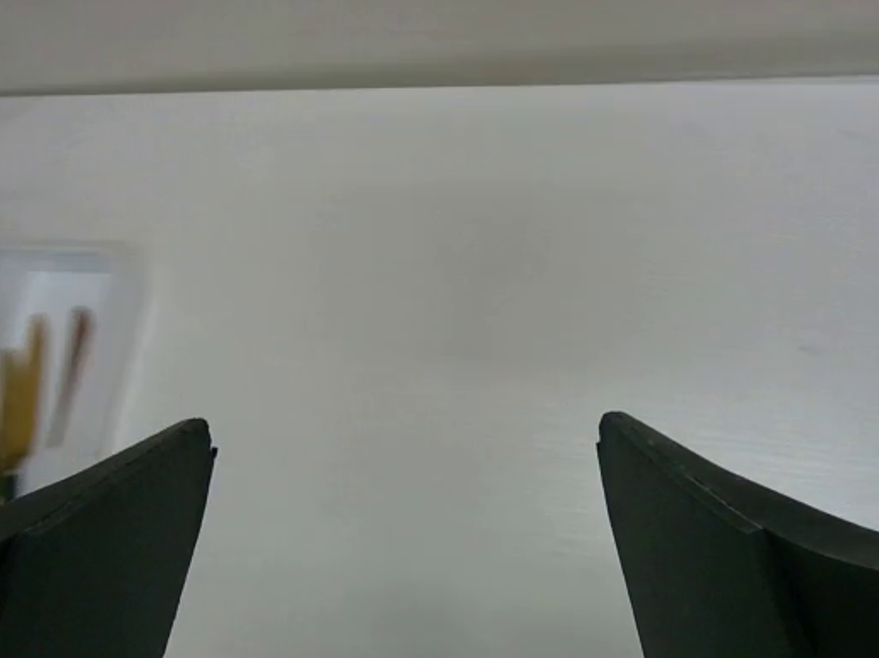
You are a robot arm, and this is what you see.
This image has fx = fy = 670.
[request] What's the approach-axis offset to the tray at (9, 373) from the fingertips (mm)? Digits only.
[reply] 202
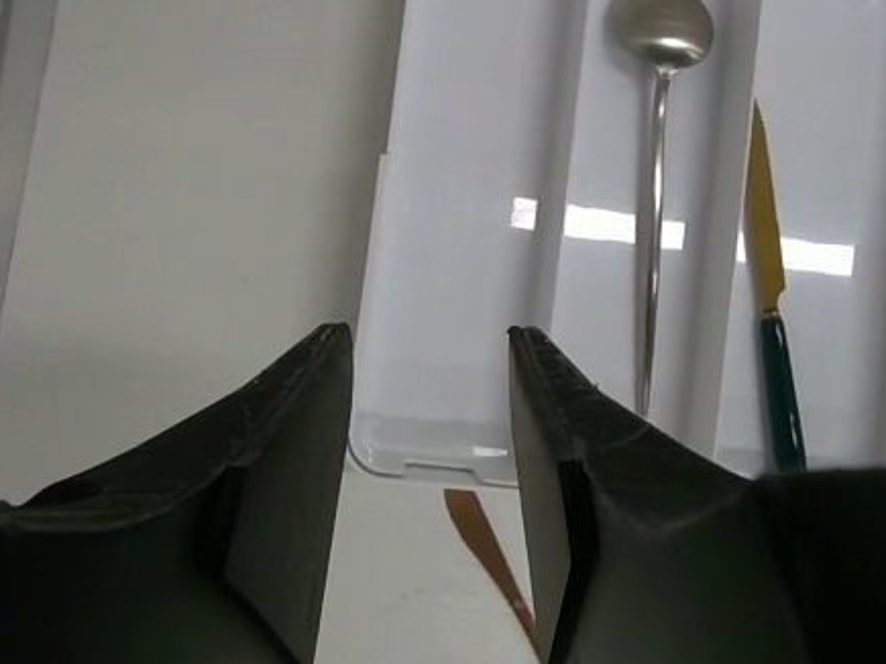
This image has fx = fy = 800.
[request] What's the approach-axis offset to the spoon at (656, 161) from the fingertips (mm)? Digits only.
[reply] 193
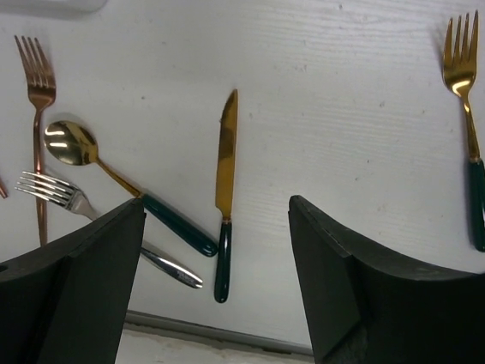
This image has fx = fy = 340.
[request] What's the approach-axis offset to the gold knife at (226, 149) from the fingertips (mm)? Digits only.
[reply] 113
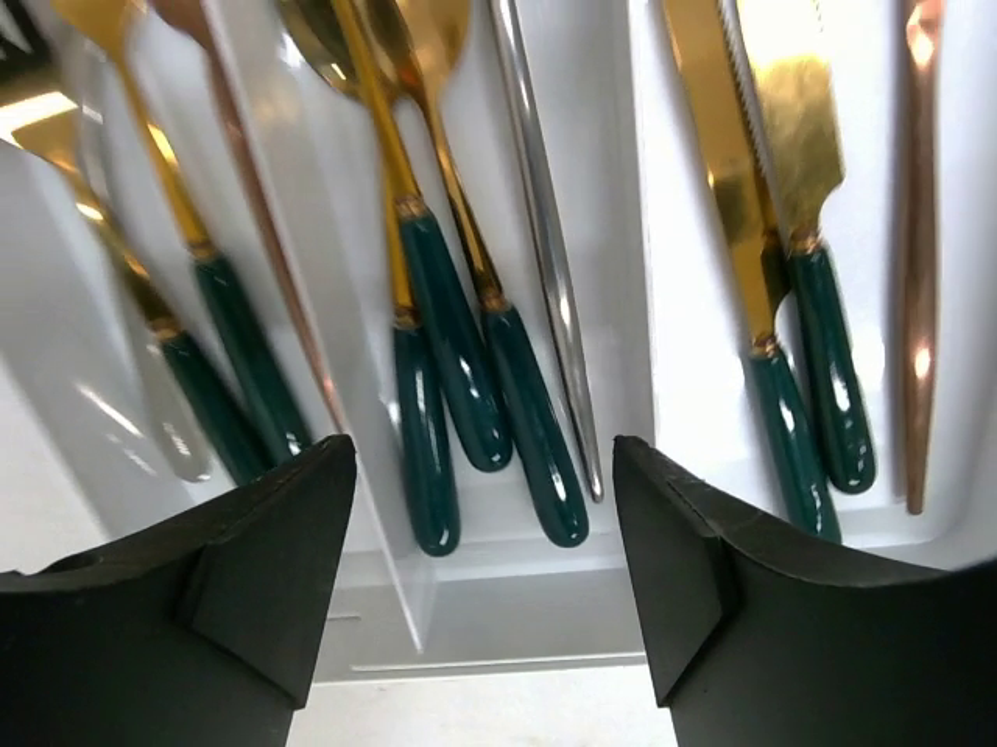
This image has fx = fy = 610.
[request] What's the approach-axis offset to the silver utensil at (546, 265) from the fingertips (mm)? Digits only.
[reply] 45
